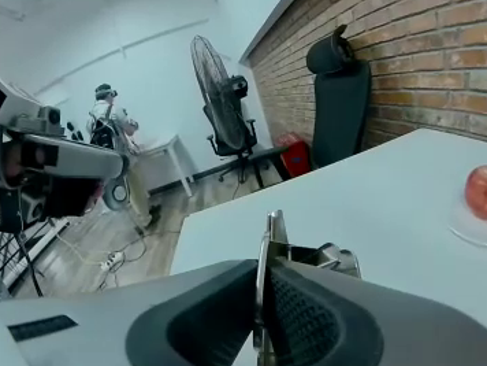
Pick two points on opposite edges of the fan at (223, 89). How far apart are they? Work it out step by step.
Physical span ≈ 30.3 cm
Opposite edges: (202, 97), (245, 83)
Span in the image = √((245 - 202)² + (97 - 83)²) = 45 px
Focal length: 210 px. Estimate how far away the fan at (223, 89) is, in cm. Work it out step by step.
Depth = focal length · physical span / span in the image = 210 · 30.3 / 45 = 141.4 cm
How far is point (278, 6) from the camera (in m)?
1.038
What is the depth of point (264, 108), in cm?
272.3
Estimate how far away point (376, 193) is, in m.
0.389
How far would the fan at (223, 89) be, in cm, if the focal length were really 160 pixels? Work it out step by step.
Depth = focal length · physical span / span in the image = 160 · 30.3 / 45 = 107.7 cm
